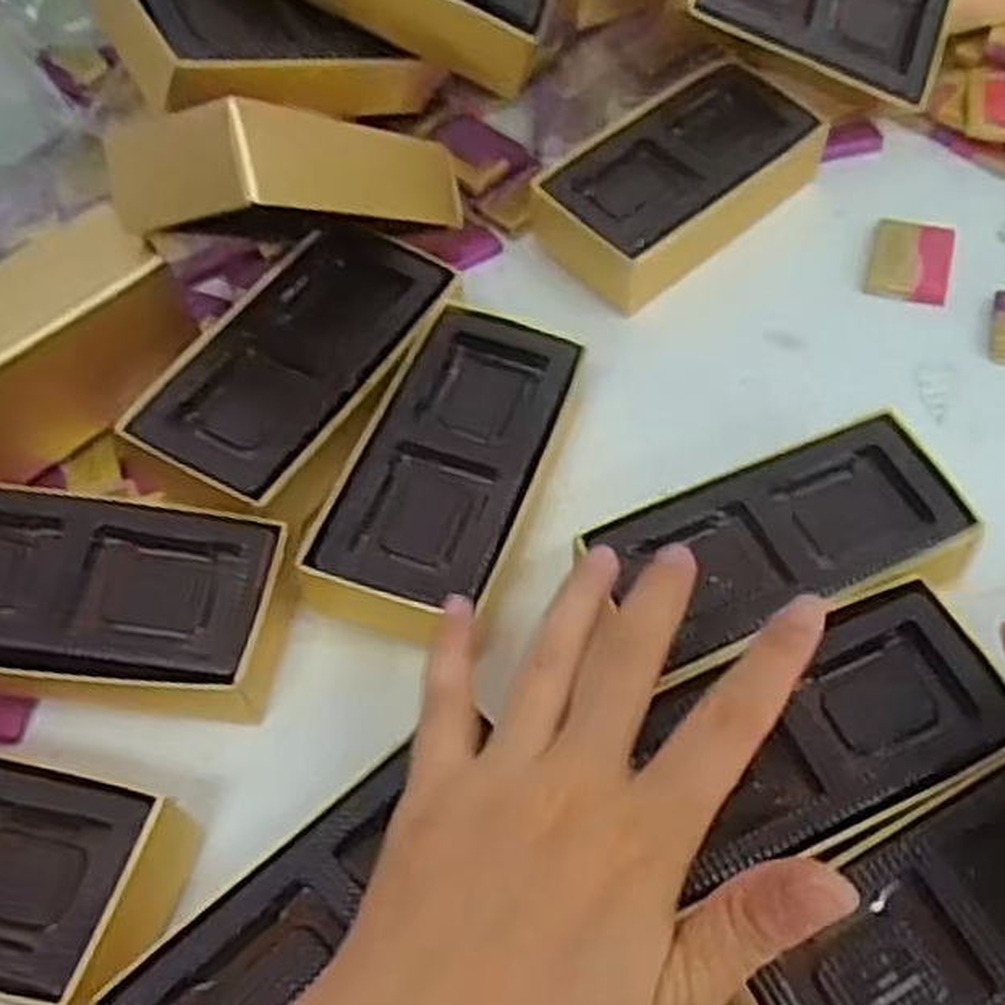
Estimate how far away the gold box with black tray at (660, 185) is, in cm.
41.9
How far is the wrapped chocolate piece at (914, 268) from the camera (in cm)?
41.8
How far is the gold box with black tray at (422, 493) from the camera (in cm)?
34.2
